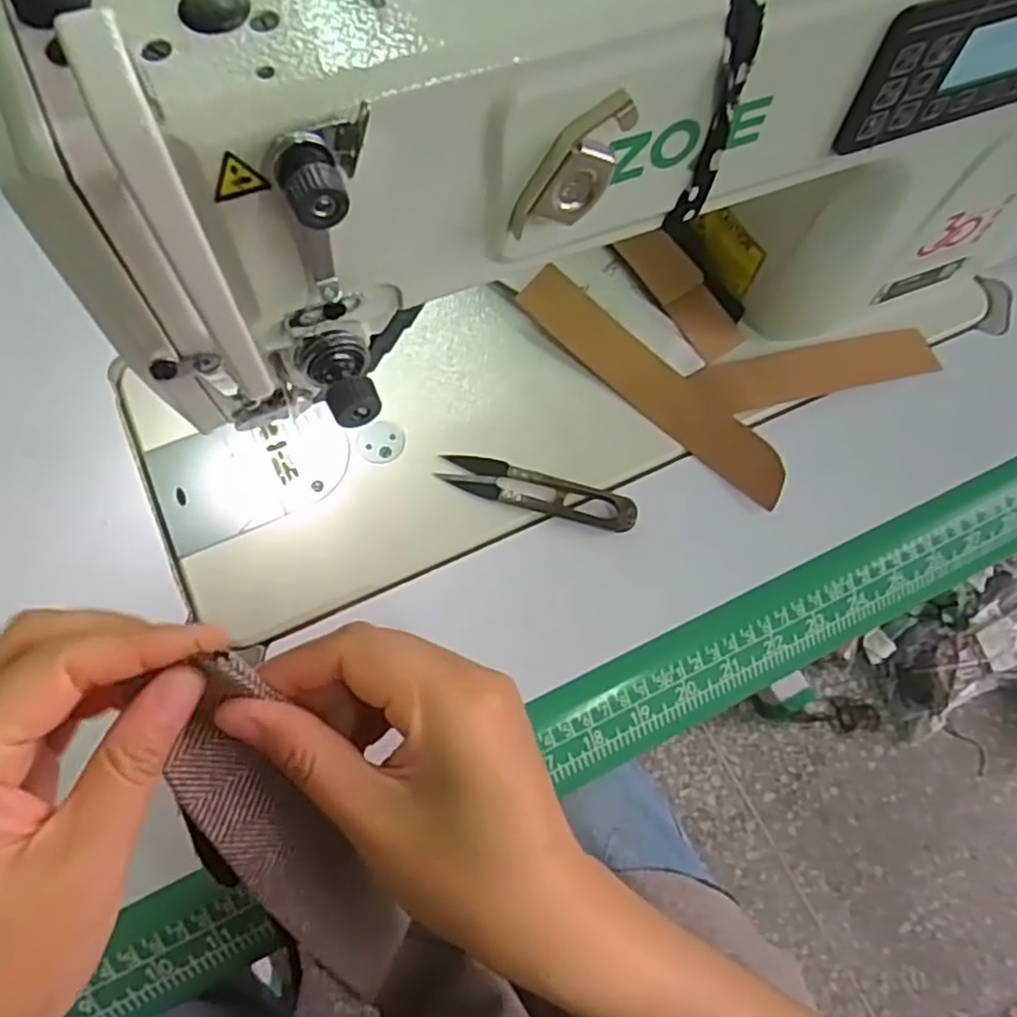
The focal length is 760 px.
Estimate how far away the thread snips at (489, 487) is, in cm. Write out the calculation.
Endpoints: (440, 458), (637, 515)
Real span ≈ 10.3 cm
Span in the image = √((637 − 440)² + (515 − 458)²) = 205 px
Depth = focal length × real span / span in the image = 760 × 10.3 / 205 = 38.2 cm
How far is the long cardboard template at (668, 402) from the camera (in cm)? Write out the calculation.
Endpoints: (529, 282), (783, 485)
Real span ≈ 17.4 cm
Span in the image = √((783 − 529)² + (485 − 282)²) = 325 px
Depth = focal length × real span / span in the image = 760 × 17.4 / 325 = 40.7 cm
